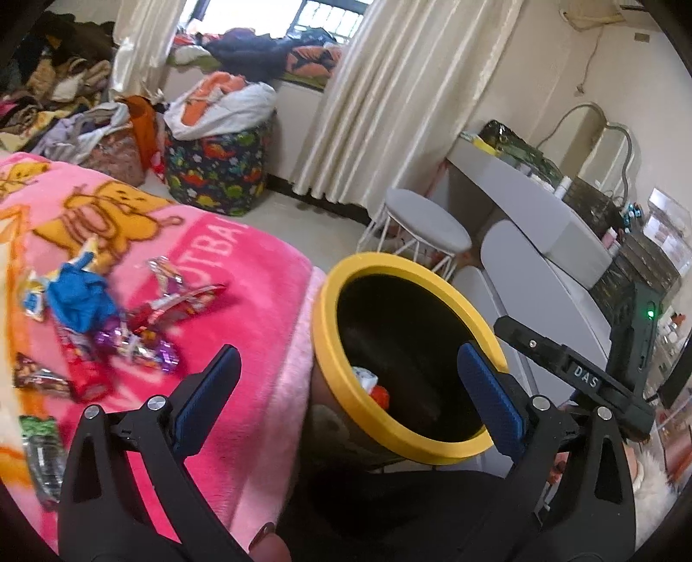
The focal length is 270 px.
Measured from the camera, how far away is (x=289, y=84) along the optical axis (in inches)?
42.71

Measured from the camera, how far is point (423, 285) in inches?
14.68

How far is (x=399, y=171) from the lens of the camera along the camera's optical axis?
1.231 meters

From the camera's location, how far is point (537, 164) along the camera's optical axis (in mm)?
984

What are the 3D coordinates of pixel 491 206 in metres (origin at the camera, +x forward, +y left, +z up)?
(1.360, -0.851, 0.402)

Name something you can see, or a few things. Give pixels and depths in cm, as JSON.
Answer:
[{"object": "fuzzy pink blanket", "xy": [259, 276], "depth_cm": 28.7}]

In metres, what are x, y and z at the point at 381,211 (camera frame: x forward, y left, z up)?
(0.942, -0.130, 0.230)

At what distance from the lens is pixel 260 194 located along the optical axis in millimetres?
1266

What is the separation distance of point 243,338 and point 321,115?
3.800ft

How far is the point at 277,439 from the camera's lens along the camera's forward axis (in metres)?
0.182

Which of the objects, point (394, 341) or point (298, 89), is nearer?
point (394, 341)

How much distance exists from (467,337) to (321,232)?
1.090 metres

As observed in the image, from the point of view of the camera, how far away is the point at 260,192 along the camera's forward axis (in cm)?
125.0

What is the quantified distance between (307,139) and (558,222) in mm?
1125

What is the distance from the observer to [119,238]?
0.225 meters

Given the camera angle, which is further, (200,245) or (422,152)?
(422,152)

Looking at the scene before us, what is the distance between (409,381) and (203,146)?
105.9cm

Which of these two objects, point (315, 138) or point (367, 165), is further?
point (367, 165)
